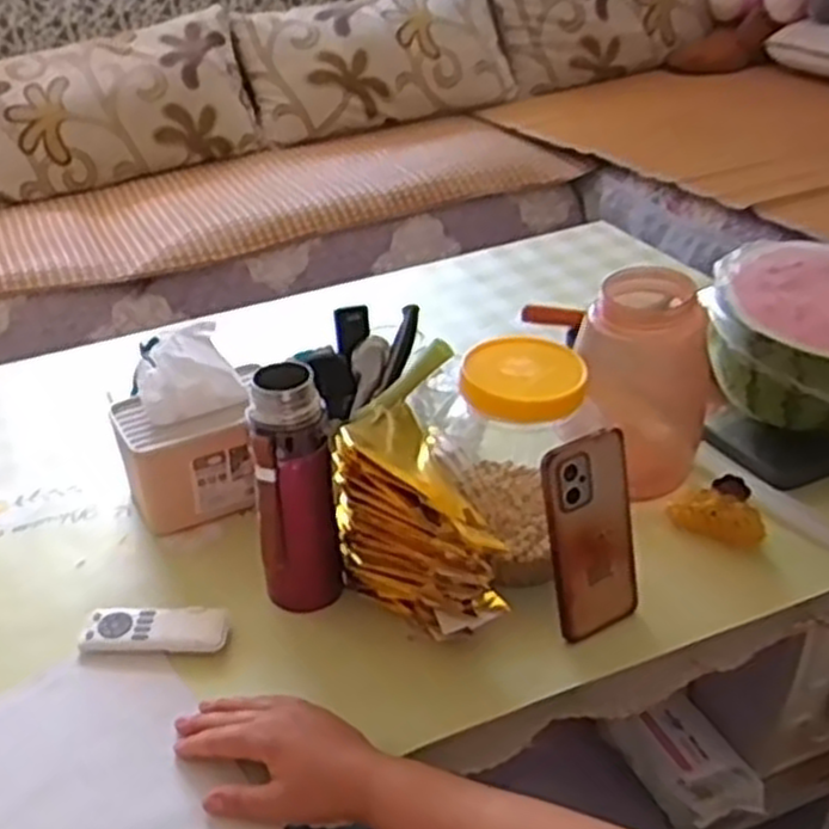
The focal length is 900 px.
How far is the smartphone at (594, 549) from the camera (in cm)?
70.2
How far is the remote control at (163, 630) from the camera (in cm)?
75.4
